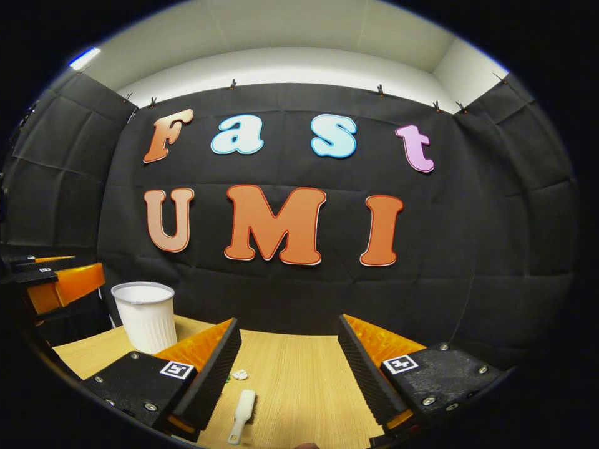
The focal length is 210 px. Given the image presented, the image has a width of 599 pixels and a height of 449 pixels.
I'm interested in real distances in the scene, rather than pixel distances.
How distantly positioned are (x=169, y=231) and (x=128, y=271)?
27.5 cm

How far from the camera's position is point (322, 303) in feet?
1.80

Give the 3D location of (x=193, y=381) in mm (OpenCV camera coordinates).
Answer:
(-43, 76, 53)

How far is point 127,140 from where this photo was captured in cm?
55.4

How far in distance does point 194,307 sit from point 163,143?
65.3 centimetres

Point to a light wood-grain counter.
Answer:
[300,380]

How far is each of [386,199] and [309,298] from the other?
38.7 cm

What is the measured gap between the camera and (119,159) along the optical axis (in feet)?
1.81

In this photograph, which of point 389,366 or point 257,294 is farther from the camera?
point 257,294

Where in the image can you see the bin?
(145, 315)

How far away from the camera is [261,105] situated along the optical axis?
56.1cm

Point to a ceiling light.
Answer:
[84,58]

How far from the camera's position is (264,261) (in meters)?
0.55

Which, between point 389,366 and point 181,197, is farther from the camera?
point 181,197

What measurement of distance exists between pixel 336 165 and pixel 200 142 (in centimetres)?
42.6

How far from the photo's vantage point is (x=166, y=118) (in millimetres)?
556

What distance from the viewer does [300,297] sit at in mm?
548

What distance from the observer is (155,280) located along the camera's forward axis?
547 mm

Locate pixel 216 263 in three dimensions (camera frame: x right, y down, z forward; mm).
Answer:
(-239, 125, 549)
